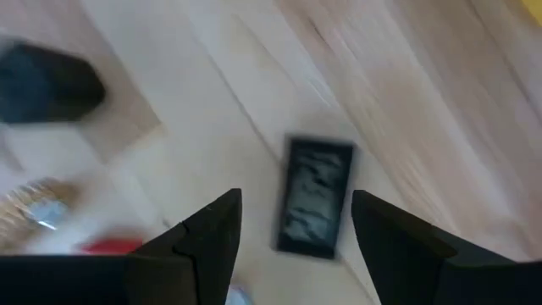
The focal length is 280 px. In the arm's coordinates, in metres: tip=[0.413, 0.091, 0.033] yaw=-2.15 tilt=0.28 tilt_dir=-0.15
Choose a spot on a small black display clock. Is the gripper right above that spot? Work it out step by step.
Small black display clock: at (313, 196)
Spot straight below the gripper: (300, 184)
Offset right in the image ~ 0.007 m
Offset up in the image ~ -0.006 m
Image right, in the arm's axes = (cos(yaw), sin(yaw)) = (cos(-2.15), sin(-2.15)) = (-0.547, -0.837)
Image up, in the arm's axes = (-sin(yaw), cos(yaw)) = (0.837, -0.547)
Move = offset right * image right + offset up * image up = 0.007 * (-0.547, -0.837) + (-0.006) * (0.837, -0.547) = (-0.009, -0.003) m
Goal = tip + move = (0.413, 0.091) + (-0.009, -0.003) = (0.404, 0.088) m
Length of the move = sqrt((-0.009)**2 + (-0.003)**2) = 0.009 m
Lined up (within 0.02 m)? 0.009 < 0.02, so yes
